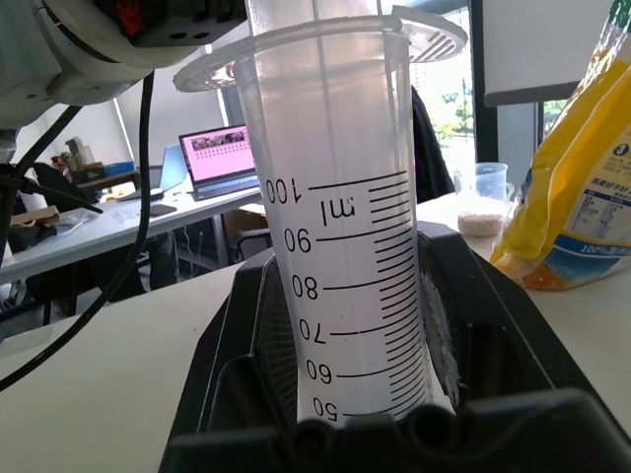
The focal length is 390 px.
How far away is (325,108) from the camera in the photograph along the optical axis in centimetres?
7.0

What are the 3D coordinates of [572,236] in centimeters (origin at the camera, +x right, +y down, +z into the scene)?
(22.3, 0.1, 32.9)

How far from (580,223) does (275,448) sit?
35.0 cm

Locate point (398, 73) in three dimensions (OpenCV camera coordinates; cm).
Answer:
(1.7, -3.1, 7.4)

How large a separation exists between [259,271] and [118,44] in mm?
118

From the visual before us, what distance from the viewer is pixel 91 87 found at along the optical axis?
177mm

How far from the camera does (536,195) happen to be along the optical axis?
32.6 cm

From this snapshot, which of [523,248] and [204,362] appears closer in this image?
[204,362]

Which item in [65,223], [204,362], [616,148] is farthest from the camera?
[65,223]

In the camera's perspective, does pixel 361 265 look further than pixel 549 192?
No

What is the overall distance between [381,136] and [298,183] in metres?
0.018

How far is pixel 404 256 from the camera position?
7.9 centimetres

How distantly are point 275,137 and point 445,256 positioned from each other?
0.129 feet

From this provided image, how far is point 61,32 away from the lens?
0.492 ft

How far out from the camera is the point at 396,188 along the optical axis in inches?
2.98

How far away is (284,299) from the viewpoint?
0.086m

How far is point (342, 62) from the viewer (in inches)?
2.72

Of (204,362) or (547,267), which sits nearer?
(204,362)

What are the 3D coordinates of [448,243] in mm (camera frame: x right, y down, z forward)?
(28, 2, 78)

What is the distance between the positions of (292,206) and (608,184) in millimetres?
332

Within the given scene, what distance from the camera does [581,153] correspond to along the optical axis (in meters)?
0.298

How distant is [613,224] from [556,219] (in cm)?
4.2

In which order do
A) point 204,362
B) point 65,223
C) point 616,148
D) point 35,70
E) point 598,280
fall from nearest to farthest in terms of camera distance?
point 204,362 → point 35,70 → point 616,148 → point 598,280 → point 65,223
